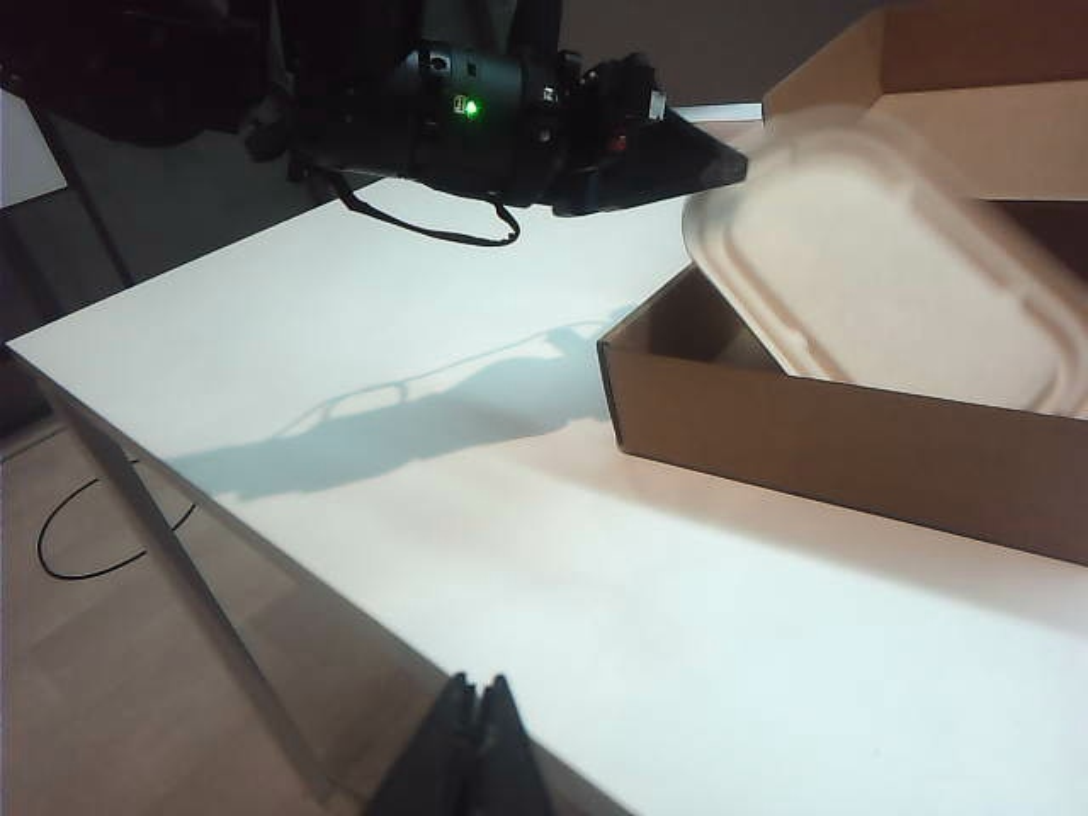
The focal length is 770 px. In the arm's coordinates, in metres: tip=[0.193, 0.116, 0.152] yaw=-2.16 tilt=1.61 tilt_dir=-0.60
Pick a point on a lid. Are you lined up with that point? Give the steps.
Lid: at (874, 279)
Going straight down, the gripper lands: below the image
Error right in the image ≈ 0.137 m
Error up in the image ≈ 0.268 m
Image right, in the arm's axes = (cos(yaw), sin(yaw)) = (cos(-2.16), sin(-2.16)) = (-0.556, -0.831)
Image up, in the arm's axes = (-sin(yaw), cos(yaw)) = (0.831, -0.556)
Move = error right × image right + error up × image up = 0.137 × (-0.556, -0.831) + 0.268 × (0.831, -0.556) = (0.147, -0.263) m
Goal = tip + move = (0.193, 0.116) + (0.147, -0.263) = (0.340, -0.147) m
Distance to move = √(0.147² + (-0.263)²) = 0.301 m
Lined up (within 0.02 m)? 0.301 ≥ 0.02, so no
